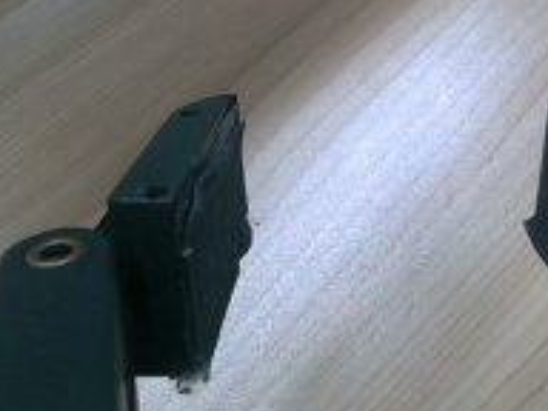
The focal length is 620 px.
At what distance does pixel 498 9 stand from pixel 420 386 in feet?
0.403

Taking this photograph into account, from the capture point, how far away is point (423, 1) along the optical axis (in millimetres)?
198

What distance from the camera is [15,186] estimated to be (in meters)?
0.186

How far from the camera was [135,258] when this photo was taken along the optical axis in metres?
0.081

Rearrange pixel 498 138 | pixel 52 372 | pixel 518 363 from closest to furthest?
pixel 52 372, pixel 518 363, pixel 498 138

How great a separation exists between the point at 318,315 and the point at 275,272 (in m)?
0.016

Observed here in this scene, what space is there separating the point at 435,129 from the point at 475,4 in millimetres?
52

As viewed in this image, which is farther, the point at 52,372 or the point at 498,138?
the point at 498,138

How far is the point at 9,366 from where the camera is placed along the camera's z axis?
0.062 metres

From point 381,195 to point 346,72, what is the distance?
0.043m

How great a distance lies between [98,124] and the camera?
0.630 ft

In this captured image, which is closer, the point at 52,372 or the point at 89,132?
the point at 52,372

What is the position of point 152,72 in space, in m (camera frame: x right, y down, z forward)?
(-0.037, -0.042, 0.198)

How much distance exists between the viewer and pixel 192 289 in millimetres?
84

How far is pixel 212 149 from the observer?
0.091m

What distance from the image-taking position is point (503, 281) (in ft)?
0.517

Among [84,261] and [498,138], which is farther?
[498,138]

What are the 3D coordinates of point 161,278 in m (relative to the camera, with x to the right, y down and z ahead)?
(-0.014, 0.009, 0.082)

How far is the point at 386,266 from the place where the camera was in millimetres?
163

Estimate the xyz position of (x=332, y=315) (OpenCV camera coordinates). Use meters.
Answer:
(0.015, 0.028, 0.160)

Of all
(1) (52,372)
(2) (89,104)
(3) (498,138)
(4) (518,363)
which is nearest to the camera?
(1) (52,372)

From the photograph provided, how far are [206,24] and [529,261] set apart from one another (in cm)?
12.5

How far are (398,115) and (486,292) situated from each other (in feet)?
0.190
